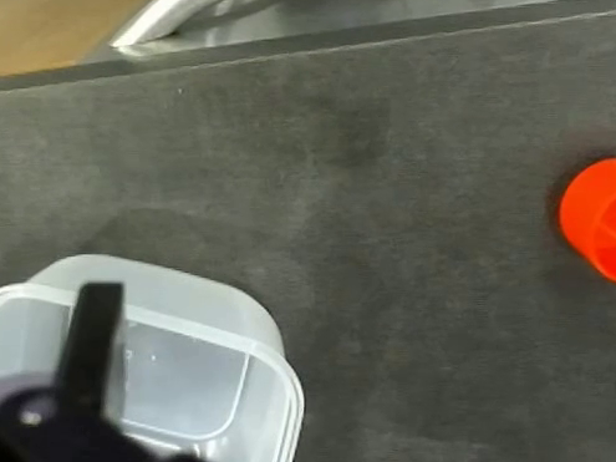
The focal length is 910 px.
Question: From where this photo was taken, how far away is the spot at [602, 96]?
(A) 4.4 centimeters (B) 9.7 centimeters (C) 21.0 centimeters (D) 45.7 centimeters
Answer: D

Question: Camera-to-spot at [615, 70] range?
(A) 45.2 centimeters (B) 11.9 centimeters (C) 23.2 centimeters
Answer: A

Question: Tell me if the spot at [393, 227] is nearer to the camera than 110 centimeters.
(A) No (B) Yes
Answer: B

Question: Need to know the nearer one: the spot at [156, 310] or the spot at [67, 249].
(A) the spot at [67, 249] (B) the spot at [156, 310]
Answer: B

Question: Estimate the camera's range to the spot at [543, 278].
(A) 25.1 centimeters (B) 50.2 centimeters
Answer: B

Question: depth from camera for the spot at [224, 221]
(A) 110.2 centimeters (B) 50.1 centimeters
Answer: B

